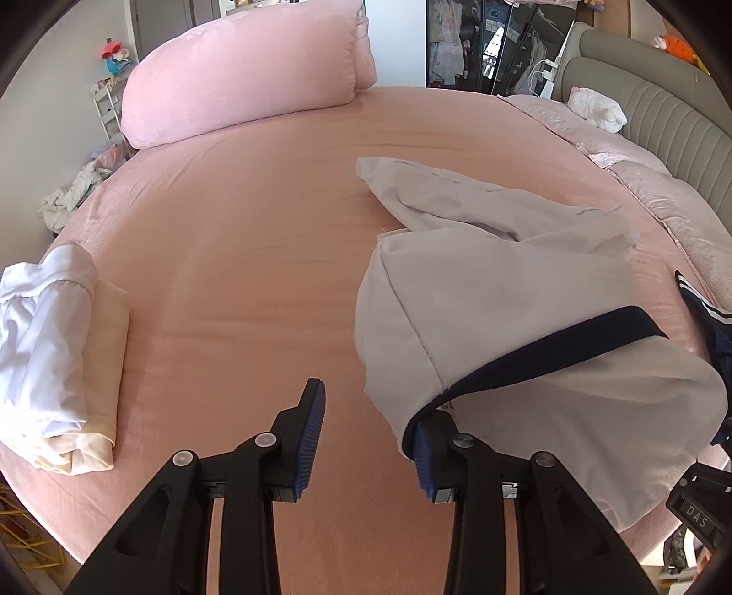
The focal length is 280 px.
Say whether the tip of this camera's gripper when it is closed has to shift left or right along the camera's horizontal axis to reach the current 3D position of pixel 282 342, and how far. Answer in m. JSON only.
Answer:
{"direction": "left", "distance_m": 0.058}

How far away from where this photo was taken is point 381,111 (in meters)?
0.584

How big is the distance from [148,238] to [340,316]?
0.329m

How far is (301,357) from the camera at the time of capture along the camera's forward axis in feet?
0.626

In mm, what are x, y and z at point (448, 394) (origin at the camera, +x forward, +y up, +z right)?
(94, -29, 31)

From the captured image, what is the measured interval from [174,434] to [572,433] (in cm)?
27.6

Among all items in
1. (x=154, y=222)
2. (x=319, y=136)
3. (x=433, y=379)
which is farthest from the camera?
(x=319, y=136)

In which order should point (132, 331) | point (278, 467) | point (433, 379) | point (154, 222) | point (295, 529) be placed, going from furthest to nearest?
point (154, 222)
point (132, 331)
point (295, 529)
point (433, 379)
point (278, 467)

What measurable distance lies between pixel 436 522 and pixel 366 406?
0.085 metres

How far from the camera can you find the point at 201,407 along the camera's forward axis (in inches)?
6.62

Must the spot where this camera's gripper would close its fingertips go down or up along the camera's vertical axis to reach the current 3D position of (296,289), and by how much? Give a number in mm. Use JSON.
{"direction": "up", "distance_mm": 54}

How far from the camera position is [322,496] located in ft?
0.439

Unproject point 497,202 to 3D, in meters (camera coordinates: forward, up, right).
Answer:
(0.258, 0.116, 0.143)

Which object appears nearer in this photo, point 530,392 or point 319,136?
point 530,392

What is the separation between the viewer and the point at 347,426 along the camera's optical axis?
16.0cm

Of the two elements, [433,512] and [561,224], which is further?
[561,224]

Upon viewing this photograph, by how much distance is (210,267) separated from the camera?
25.7cm

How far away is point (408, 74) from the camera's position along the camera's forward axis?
1.365 m

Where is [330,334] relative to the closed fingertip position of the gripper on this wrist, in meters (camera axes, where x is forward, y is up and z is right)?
(0.071, 0.019, -0.023)

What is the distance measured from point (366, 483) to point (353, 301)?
0.437 feet

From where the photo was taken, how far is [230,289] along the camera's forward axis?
23.6 centimetres

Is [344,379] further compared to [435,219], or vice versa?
[435,219]

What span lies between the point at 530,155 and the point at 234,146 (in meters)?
0.628

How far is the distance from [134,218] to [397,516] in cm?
56.2

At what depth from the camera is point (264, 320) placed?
21.2 cm

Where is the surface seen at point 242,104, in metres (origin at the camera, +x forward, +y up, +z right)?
(0.563, 0.569, -0.327)

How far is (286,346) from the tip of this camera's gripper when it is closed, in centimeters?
8.6
